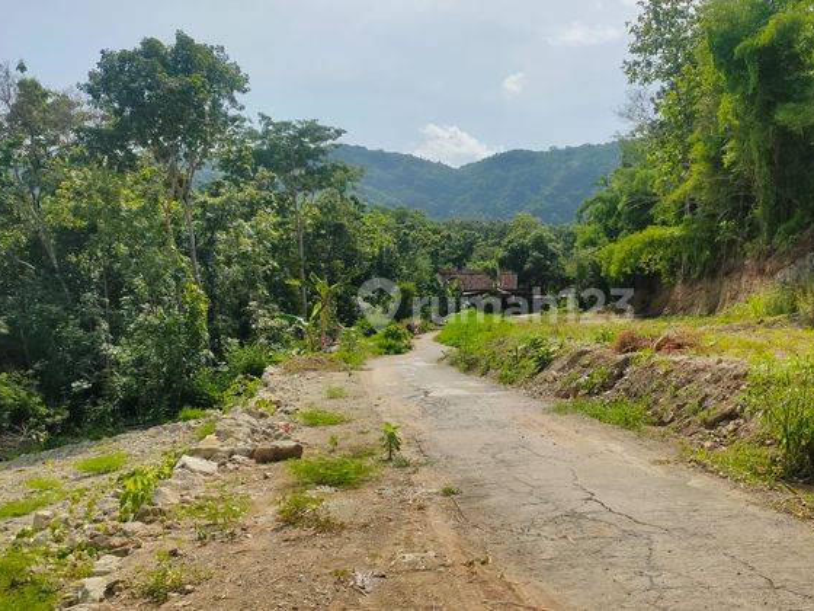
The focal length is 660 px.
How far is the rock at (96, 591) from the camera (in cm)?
450.8
